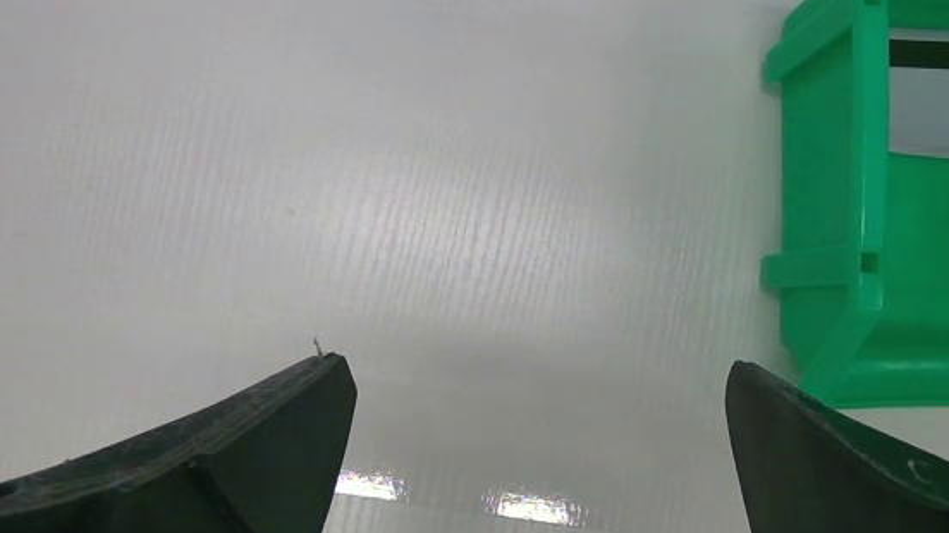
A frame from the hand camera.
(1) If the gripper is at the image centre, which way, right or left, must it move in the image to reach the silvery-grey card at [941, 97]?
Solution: Right.
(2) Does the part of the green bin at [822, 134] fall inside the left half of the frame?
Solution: No.
